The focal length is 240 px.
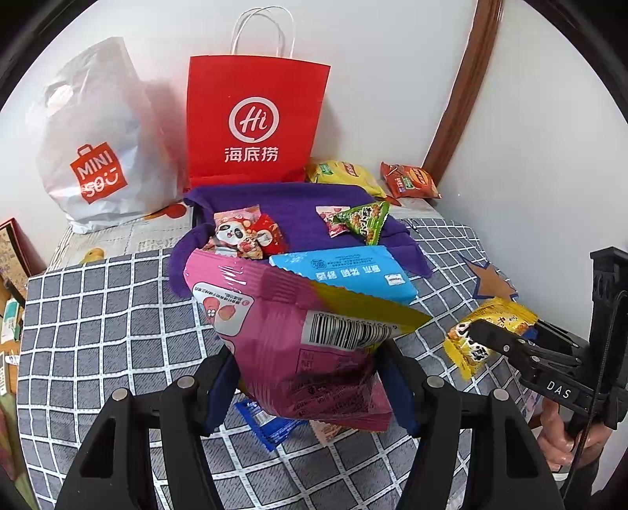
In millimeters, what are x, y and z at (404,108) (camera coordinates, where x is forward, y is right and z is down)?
(501, 252, -440)

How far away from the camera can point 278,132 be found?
0.367m

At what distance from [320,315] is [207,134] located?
1.255 ft

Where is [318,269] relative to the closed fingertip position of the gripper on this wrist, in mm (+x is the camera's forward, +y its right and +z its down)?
(121, 9, -38)

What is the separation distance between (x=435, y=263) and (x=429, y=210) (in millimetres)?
261

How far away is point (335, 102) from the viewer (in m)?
0.446

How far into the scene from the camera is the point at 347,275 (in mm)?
254

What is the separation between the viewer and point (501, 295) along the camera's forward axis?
37.4cm

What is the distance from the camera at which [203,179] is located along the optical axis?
381 millimetres

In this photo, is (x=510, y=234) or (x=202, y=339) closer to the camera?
(x=202, y=339)

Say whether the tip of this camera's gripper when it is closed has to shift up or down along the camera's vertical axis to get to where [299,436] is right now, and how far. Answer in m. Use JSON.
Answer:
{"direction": "down", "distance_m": 0.110}

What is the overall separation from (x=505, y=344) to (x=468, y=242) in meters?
0.468

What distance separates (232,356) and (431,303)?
1.059 ft

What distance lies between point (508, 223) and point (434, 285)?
1.265 ft

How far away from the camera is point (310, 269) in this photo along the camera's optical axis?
0.249 metres

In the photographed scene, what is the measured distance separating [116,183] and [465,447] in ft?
1.976

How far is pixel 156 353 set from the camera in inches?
8.07

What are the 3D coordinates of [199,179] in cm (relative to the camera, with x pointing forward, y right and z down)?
(37.9, -19.9, -16.9)

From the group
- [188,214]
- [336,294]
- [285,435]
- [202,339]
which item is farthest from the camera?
[188,214]

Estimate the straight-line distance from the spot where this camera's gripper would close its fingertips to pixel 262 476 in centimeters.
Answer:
14.0

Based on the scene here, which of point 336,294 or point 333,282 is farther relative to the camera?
point 333,282

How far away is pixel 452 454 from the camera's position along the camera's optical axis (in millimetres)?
41

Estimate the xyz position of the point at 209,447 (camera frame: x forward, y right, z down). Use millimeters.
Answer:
(153, -86, 149)

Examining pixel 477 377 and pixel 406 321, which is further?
pixel 477 377

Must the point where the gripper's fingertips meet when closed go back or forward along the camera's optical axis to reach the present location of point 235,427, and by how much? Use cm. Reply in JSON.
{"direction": "forward", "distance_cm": 4.4}

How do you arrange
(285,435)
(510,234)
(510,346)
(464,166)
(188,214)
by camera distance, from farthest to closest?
1. (464,166)
2. (510,234)
3. (188,214)
4. (285,435)
5. (510,346)

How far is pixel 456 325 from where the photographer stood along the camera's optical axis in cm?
17.2
